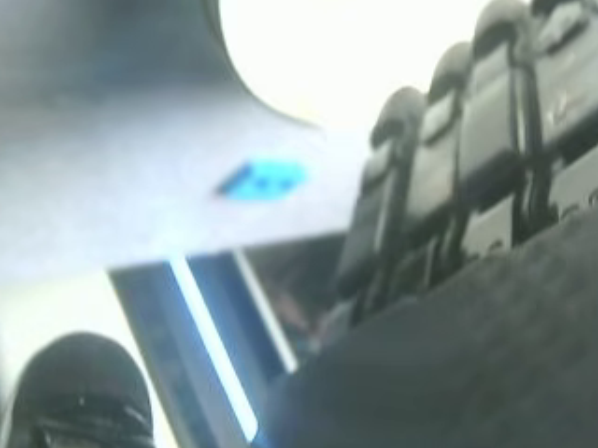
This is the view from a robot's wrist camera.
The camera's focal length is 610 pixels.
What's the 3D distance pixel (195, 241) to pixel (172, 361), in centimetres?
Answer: 24.4 centimetres
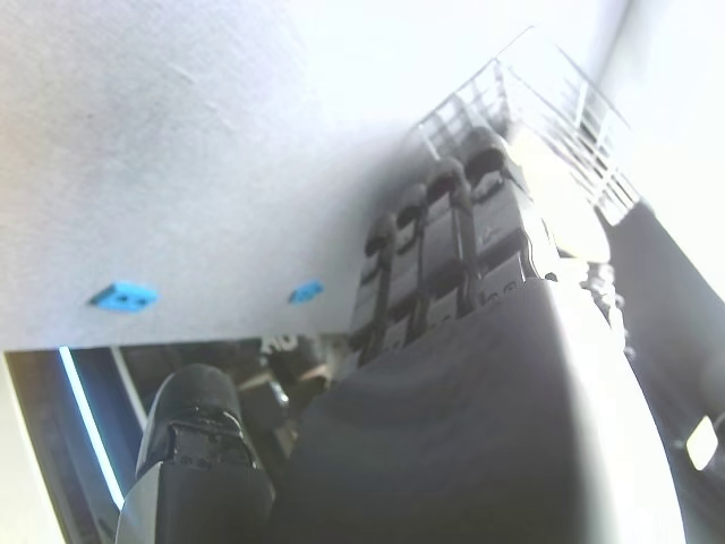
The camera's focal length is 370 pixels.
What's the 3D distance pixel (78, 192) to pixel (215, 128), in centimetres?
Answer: 8.5 centimetres
